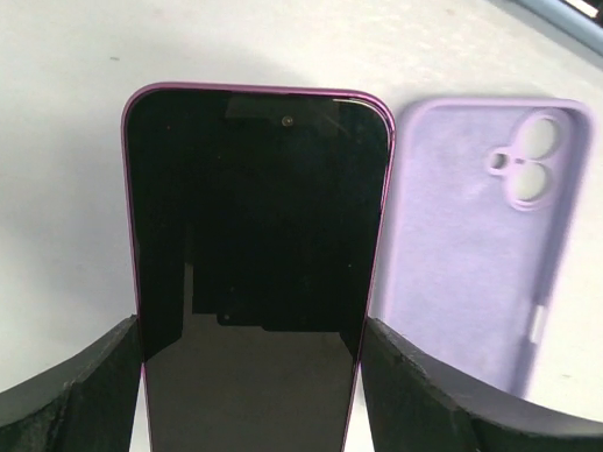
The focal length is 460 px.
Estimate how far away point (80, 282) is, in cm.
21.4
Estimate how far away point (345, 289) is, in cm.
13.5
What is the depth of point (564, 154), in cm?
18.9
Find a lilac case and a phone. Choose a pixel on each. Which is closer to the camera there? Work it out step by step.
Lilac case: at (470, 252), depth ≈ 20.5 cm
Phone: at (256, 182), depth ≈ 12.3 cm
Comparison: 12.3 < 20.5
Closer to the camera: phone
